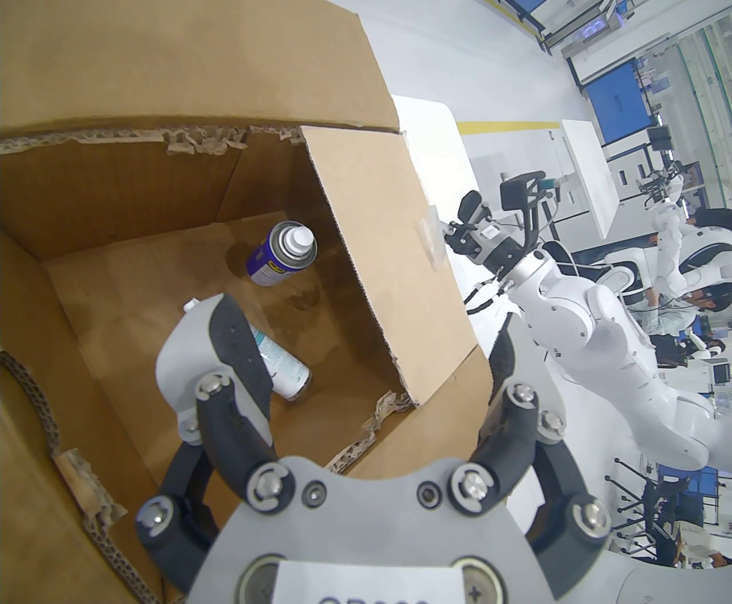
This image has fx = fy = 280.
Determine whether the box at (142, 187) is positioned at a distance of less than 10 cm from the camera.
no
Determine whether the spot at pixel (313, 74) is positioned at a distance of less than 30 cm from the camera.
yes
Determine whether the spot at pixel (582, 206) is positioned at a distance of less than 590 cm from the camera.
yes
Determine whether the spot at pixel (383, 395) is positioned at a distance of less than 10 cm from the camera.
no
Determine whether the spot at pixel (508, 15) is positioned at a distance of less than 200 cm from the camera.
no
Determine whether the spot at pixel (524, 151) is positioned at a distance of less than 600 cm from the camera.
yes
